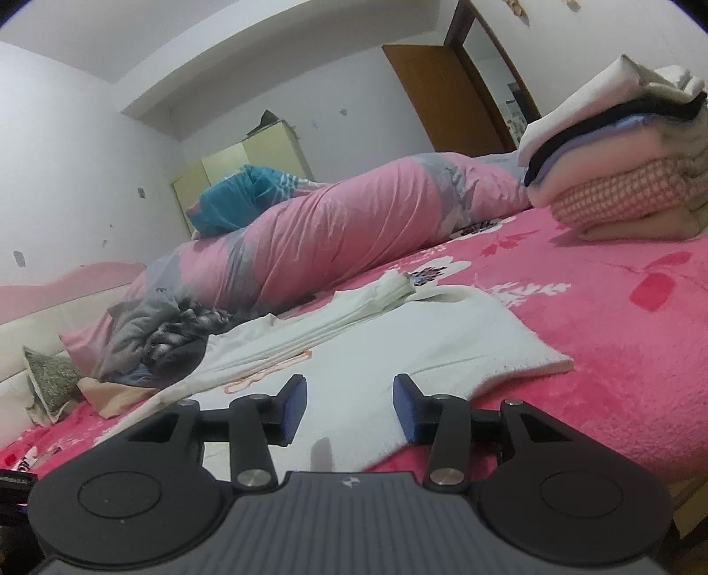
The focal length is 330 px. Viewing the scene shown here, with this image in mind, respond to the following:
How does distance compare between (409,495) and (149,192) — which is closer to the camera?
(409,495)

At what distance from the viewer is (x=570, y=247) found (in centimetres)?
38.5

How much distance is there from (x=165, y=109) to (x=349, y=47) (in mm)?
1823

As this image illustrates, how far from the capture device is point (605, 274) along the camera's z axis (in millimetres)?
234

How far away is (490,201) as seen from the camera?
2.915ft

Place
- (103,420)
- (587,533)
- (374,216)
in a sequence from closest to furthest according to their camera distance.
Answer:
(587,533)
(103,420)
(374,216)

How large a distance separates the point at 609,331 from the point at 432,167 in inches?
33.20

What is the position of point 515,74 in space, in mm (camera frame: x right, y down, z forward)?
(1063, -1492, 1572)

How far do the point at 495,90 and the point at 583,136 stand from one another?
291.5 centimetres

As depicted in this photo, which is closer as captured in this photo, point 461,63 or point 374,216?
point 374,216

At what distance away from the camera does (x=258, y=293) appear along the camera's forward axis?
2.782 feet

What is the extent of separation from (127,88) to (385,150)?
2168mm

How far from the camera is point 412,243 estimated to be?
0.879m

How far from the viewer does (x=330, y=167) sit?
2.543 m

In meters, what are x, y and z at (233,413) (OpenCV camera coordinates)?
(-0.032, 0.030, 0.082)

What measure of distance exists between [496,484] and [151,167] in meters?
2.757

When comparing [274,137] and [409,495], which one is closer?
[409,495]

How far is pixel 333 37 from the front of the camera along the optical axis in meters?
2.202

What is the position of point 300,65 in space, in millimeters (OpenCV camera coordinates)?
(-448, -2076, 2309)

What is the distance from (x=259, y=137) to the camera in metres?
2.141

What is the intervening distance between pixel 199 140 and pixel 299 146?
3.171ft

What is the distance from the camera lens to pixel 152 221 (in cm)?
191.4

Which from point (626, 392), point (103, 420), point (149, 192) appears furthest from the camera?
point (149, 192)
